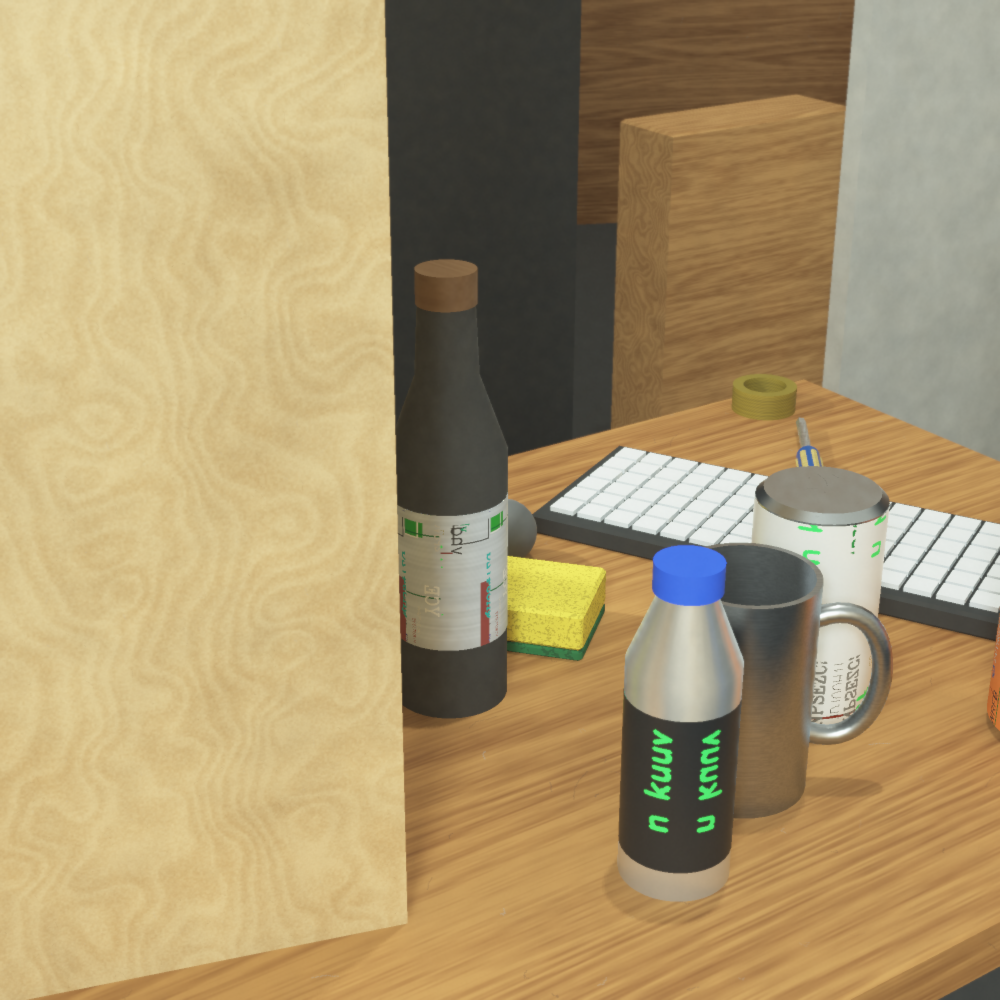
Q1. Let me know the depth of the bottle near <680, 733>.
A1. approx. 0.707m

Q2. From the camera, how far is the point at <323, 323>?
A2. approx. 0.609m

Q3. From the camera, how far is the point at <321, 889>?
A3. approx. 0.707m

Q4. The point at <904, 565> is how far from the camera?
A4. approx. 1.003m

Q5. camera to the point at <297, 144> distance pls
A5. approx. 0.581m

Q6. From the camera's viewpoint, is the point at <890, 863> closer in than the point at <688, 86>? (Y/N)
A6. Y

Q7. From this vantage point, how far off is the point at <113, 779>?
A7. approx. 0.656m

